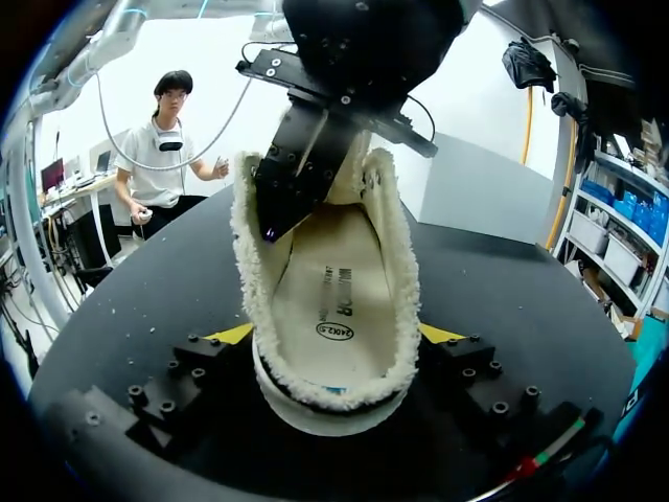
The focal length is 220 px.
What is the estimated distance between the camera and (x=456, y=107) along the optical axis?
43.45 inches

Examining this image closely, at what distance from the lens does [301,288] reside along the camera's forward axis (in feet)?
0.41

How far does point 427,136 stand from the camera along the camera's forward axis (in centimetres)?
27.9

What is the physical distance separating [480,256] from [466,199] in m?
0.10

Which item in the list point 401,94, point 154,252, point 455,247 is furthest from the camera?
point 455,247

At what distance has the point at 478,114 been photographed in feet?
3.60

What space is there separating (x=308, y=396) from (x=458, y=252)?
25.1 cm

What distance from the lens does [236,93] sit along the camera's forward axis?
42.73 inches

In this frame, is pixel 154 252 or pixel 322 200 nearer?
pixel 322 200

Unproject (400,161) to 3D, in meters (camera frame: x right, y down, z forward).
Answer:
(0.140, -0.190, 0.435)

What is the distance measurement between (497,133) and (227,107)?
1.93 m

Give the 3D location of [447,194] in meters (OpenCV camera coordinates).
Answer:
(0.169, -0.083, 0.294)

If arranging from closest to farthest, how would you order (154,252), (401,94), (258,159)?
(401,94) < (258,159) < (154,252)

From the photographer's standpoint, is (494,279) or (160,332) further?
(494,279)

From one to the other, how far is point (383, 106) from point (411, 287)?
9.6 cm

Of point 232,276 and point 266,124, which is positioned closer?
point 232,276

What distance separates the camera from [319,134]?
0.11m

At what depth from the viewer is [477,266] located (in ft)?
0.72

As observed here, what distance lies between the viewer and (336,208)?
0.649ft

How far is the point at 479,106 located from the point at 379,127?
1.67 meters

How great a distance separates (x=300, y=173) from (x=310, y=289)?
6.7 cm

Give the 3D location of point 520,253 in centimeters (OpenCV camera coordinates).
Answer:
(30.0, 0.7, 26.6)

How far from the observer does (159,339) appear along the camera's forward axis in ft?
0.32
